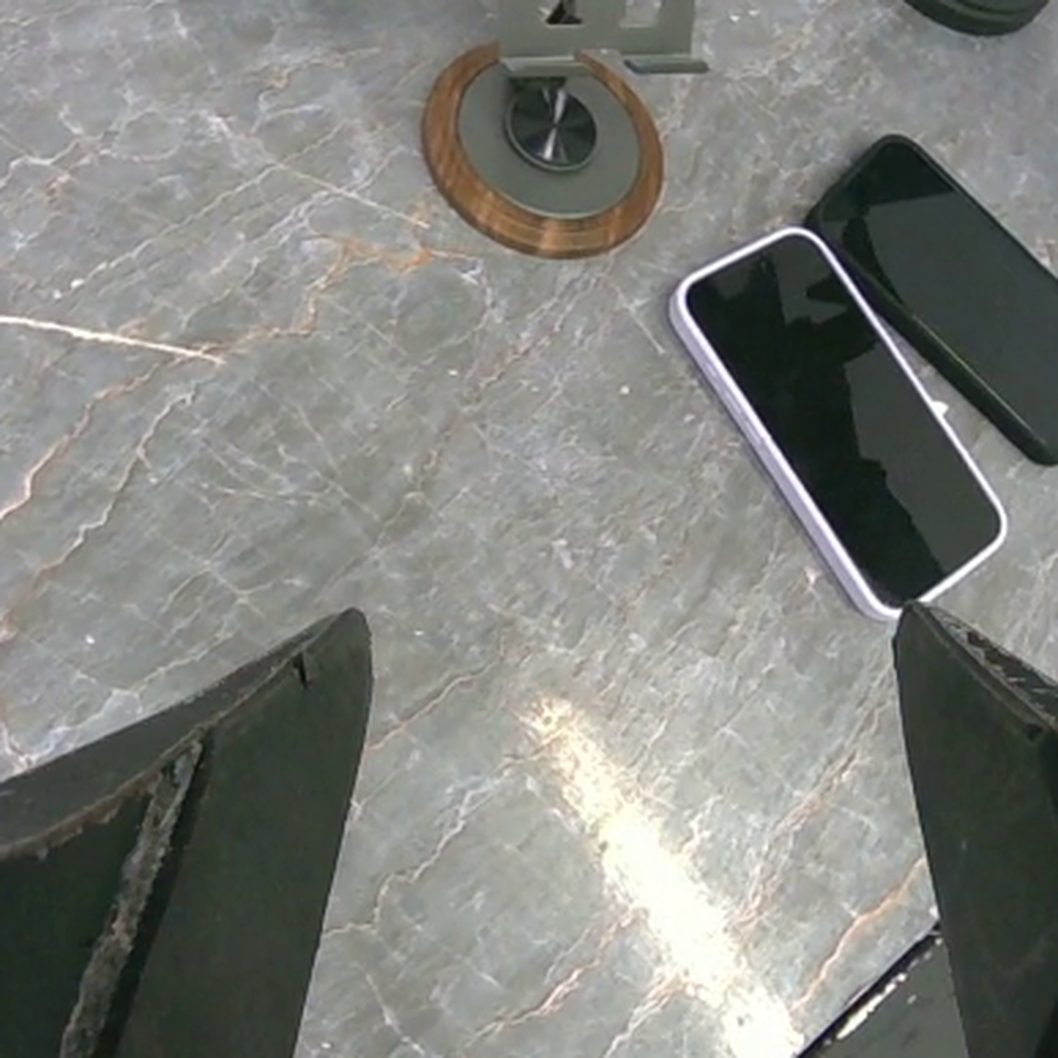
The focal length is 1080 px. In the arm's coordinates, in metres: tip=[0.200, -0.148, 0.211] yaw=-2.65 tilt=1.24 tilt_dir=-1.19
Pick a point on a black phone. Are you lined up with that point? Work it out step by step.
Black phone: pixel (917, 244)
Spot straight below the gripper: (434, 768)
Offset right in the picture ≈ 0.184 m
Offset up in the picture ≈ 0.217 m
Picture right, in the arm's axes = (cos(yaw), sin(yaw)) = (cos(-2.65), sin(-2.65)) = (-0.882, -0.472)
Picture up, in the arm's axes = (-sin(yaw), cos(yaw)) = (0.472, -0.882)
Move = offset right × picture right + offset up × picture up = 0.184 × (-0.882, -0.472) + 0.217 × (0.472, -0.882) = (-0.060, -0.278) m
Target = tip + move = (0.200, -0.148) + (-0.060, -0.278) = (0.140, -0.426) m
Length of the move = √((-0.060)² + (-0.278)²) = 0.284 m
Lined up (within 0.02 m)? 0.284 ≥ 0.02, so no
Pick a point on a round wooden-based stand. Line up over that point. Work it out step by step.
Round wooden-based stand: pixel (570, 190)
Spot straight below the gripper: (434, 768)
Offset right in the picture ≈ 0.034 m
Offset up in the picture ≈ 0.210 m
Picture right, in the arm's axes = (cos(yaw), sin(yaw)) = (cos(-2.65), sin(-2.65)) = (-0.882, -0.472)
Picture up, in the arm's axes = (-sin(yaw), cos(yaw)) = (0.472, -0.882)
Move = offset right × picture right + offset up × picture up = 0.034 × (-0.882, -0.472) + 0.210 × (0.472, -0.882) = (0.069, -0.201) m
Target = tip + move = (0.200, -0.148) + (0.069, -0.201) = (0.269, -0.349) m
Length of the move = √(0.069² + (-0.201)²) = 0.213 m
Already lined up (within 0.02 m)? 0.213 ≥ 0.02, so no
